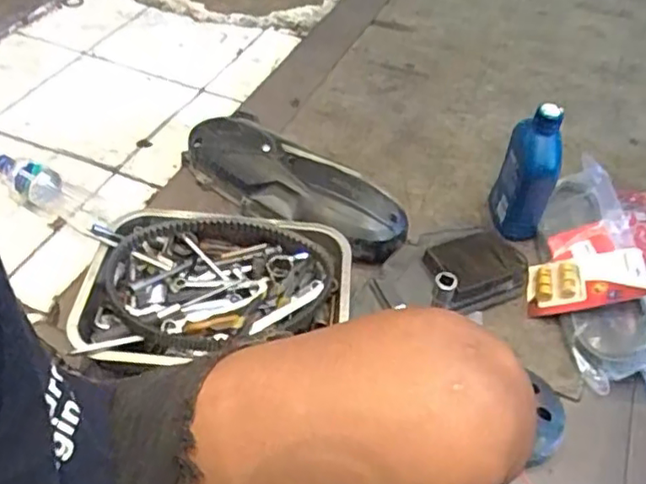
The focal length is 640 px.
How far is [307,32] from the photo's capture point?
1.600 m

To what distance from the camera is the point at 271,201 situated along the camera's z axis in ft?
3.580

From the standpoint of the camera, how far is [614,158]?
132.0 cm

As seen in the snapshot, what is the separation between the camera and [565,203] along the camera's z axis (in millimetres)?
1099

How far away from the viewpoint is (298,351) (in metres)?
0.333

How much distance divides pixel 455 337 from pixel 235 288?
66.9 centimetres

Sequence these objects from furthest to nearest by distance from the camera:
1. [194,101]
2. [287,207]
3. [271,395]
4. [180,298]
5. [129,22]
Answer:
[129,22], [194,101], [287,207], [180,298], [271,395]

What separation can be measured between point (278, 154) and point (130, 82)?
0.608 metres

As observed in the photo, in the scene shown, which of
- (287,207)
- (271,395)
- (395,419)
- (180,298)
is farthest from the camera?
(287,207)

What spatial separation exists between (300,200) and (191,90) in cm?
56.1

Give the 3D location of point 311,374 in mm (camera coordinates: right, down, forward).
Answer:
(-6, 67, 319)

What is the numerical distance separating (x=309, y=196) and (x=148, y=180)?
1.179 feet

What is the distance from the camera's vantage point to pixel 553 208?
43.63 inches

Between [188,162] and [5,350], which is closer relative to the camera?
[5,350]

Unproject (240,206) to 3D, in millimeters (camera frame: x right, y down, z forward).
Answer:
(-146, -64, 1126)

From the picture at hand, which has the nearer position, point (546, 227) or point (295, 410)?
point (295, 410)

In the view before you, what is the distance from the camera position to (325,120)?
4.356 feet

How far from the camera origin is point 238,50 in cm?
162.0

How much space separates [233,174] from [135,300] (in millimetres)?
338

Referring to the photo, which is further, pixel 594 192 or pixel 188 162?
pixel 188 162

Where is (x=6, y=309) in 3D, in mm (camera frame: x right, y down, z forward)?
(-125, 27, 250)

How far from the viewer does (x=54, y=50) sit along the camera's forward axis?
159.2 centimetres

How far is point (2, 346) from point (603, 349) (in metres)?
0.861
